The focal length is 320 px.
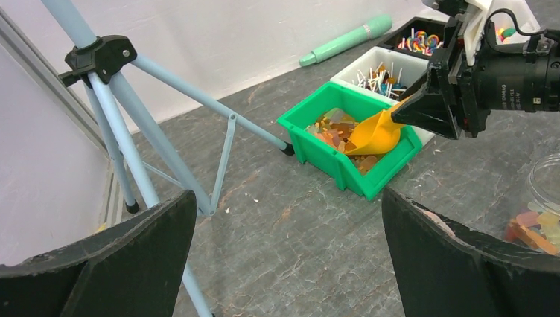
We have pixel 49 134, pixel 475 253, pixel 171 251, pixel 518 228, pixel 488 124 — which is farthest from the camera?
pixel 49 134

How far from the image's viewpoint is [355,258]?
0.397 metres

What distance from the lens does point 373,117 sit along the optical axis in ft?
1.392

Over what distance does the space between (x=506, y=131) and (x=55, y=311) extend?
0.555 m

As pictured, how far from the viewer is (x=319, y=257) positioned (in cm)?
41.2

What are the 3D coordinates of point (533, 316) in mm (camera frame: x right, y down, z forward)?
(46, 29, 56)

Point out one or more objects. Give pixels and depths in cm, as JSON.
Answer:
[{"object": "scoop", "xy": [377, 132], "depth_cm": 41.0}]

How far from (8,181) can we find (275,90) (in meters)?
0.478

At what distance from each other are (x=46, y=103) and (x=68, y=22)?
1.394ft

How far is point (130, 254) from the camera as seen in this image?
3.49 inches

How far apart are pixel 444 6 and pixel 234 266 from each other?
0.377 meters

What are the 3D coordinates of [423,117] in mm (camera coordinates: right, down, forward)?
(153, -43, 336)

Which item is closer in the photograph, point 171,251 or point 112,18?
point 171,251

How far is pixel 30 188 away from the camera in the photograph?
1.635ft

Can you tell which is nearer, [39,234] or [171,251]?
[171,251]

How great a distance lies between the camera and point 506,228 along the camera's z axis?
0.351 meters

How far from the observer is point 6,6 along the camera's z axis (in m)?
0.560

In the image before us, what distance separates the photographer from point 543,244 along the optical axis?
308 millimetres
